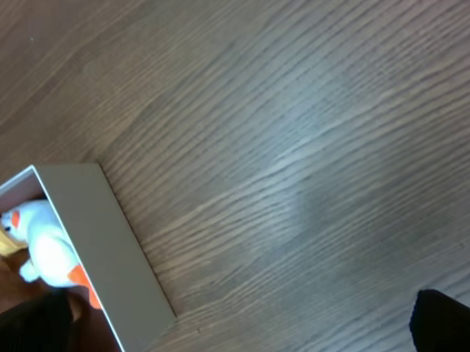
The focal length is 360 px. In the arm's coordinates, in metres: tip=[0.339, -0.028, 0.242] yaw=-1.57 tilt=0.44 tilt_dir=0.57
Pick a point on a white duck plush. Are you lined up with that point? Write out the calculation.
White duck plush: pixel (30, 223)
Going straight down, the gripper lands at: (304, 200)
Gap right in the picture ≈ -0.265 m
Gap up in the picture ≈ -0.027 m
Picture right, in the arm's axes = (cos(yaw), sin(yaw)) = (cos(-1.57), sin(-1.57)) = (0.001, -1.000)
Picture up, in the arm's axes = (-sin(yaw), cos(yaw)) = (1.000, 0.001)
Move = gap right × picture right + gap up × picture up = -0.265 × (0.001, -1.000) + (-0.027) × (1.000, 0.001) = (-0.027, 0.265) m
New position = tip + move = (0.339, -0.028) + (-0.027, 0.265) = (0.312, 0.237) m
Distance to move = √((-0.027)² + 0.265²) = 0.266 m
Lined up (within 0.02 m)? 0.266 ≥ 0.02, so no
